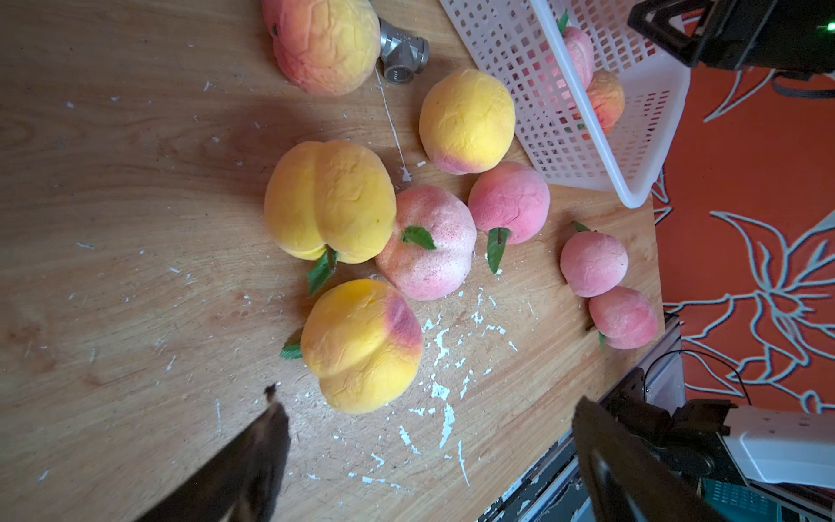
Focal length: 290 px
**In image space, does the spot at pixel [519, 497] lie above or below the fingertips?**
In the image, the spot at pixel [519, 497] is below the fingertips.

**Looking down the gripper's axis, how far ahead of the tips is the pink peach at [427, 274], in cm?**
Around 10.8 cm to go.

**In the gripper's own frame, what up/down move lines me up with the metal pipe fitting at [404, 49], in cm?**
For the arm to point straight at the metal pipe fitting at [404, 49], its up/down shift in the tool frame is 11.9 cm up.

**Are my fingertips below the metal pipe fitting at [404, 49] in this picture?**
Yes.

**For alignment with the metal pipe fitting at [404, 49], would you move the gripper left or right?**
The answer is left.

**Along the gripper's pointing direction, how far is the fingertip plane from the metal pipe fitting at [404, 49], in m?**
The metal pipe fitting at [404, 49] is 0.222 m ahead.

